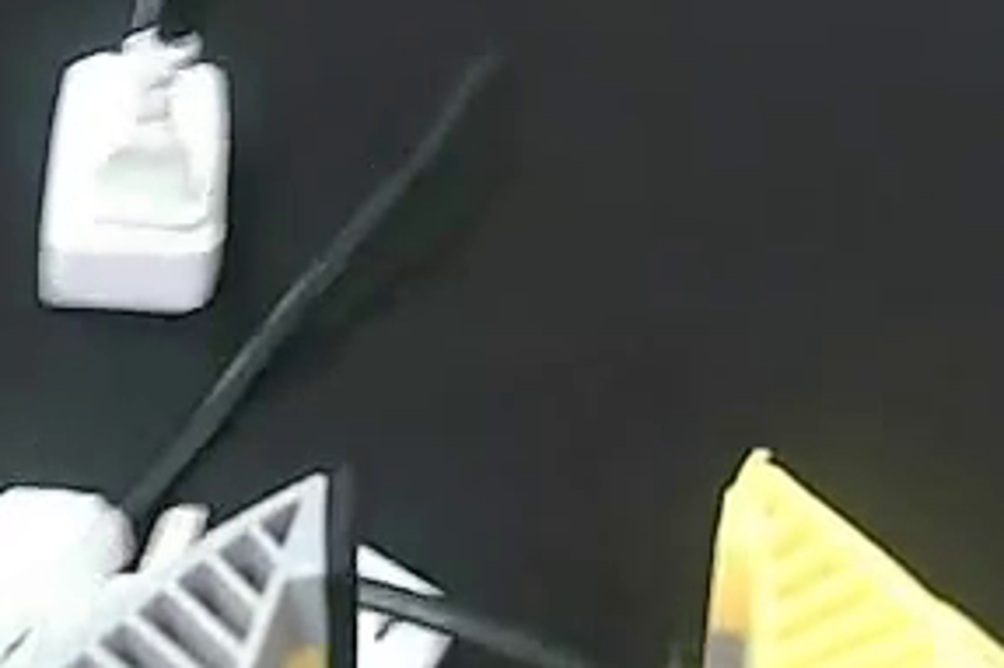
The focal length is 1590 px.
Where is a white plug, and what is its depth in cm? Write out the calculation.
Position in the image: (131, 229)
Opposite edges: (47, 165), (225, 178)
Apparent span = √((225 − 47)² + (178 − 165)²) = 178 px
Real span ≈ 3.3 cm
Distance = focal length × real span / apparent span = 1590 × 3.3 / 178 = 29.5 cm
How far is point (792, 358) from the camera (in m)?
0.32
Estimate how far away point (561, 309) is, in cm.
31.7
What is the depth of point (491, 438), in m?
0.29
